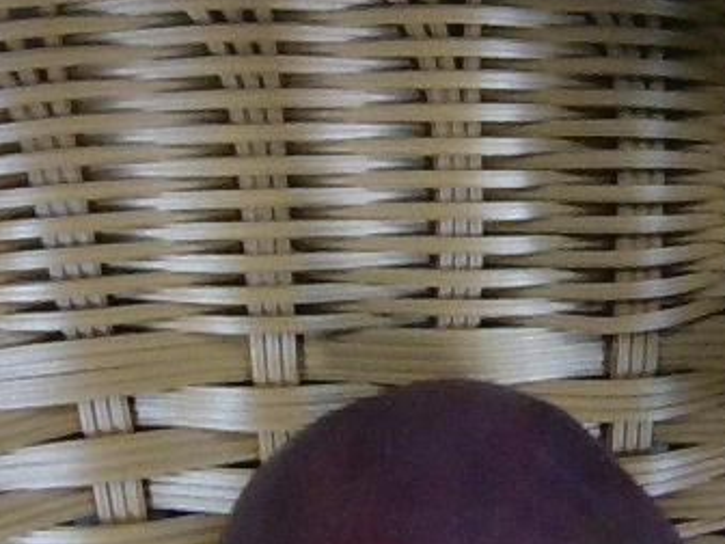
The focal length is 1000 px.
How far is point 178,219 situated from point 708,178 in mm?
96

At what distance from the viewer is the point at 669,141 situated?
18.1cm

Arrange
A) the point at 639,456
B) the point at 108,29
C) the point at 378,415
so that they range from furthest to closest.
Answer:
the point at 639,456, the point at 108,29, the point at 378,415

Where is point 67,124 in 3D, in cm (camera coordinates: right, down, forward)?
(-4.8, -2.4, 16.6)

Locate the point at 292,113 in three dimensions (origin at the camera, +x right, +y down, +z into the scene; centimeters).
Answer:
(-1.2, -2.7, 17.4)

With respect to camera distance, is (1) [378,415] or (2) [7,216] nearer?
(1) [378,415]

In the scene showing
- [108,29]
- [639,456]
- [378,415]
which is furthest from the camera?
[639,456]

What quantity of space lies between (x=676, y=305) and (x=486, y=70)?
0.056 m

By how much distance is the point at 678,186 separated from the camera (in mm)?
181

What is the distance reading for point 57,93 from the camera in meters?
0.165

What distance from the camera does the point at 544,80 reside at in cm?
17.5

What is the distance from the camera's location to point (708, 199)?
183mm

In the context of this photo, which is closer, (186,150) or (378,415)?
(378,415)

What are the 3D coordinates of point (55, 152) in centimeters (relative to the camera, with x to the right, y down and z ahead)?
(-5.1, -2.0, 16.7)

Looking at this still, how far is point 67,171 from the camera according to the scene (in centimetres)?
16.8

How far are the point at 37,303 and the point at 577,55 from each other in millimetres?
104

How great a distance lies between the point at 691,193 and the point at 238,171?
82mm

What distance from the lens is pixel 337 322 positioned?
17.9 cm

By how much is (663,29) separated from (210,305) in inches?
3.70

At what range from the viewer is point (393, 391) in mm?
144

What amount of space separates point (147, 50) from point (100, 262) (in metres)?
0.037

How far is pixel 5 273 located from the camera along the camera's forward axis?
172mm
